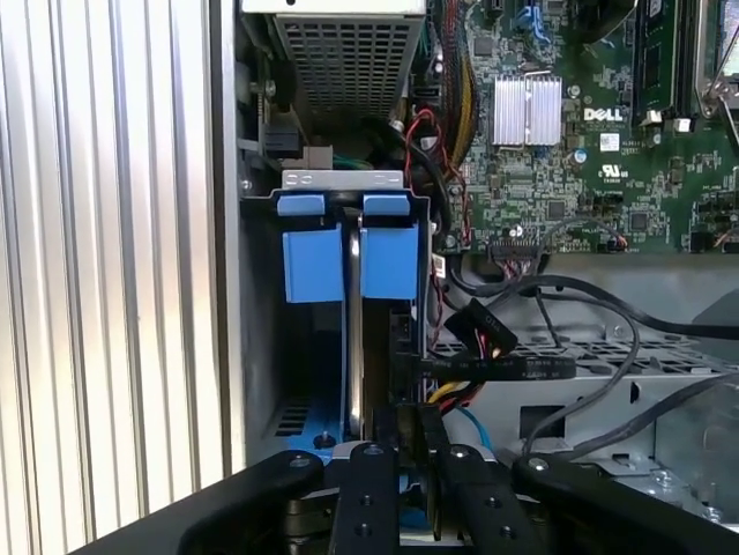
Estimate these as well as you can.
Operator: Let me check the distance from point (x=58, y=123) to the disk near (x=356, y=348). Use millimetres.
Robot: approximately 275 millimetres
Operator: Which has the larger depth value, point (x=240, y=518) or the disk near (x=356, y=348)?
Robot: the disk near (x=356, y=348)
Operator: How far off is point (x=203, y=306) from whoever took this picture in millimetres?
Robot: approximately 320 millimetres
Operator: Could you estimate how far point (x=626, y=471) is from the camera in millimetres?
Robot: approximately 227 millimetres
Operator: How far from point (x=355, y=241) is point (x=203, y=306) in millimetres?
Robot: approximately 183 millimetres
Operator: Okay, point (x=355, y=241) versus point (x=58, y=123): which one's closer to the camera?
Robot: point (x=355, y=241)
